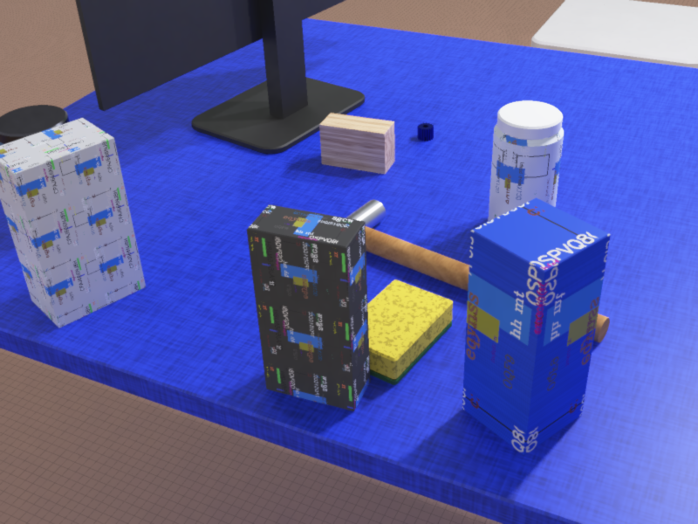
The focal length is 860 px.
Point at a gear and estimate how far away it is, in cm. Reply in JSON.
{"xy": [425, 132], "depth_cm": 115.0}
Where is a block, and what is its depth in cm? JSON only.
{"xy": [357, 142], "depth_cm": 107.7}
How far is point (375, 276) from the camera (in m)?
0.91
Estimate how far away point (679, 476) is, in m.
0.67
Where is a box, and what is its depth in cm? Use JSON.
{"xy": [70, 219], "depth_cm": 81.0}
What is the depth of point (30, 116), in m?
0.95
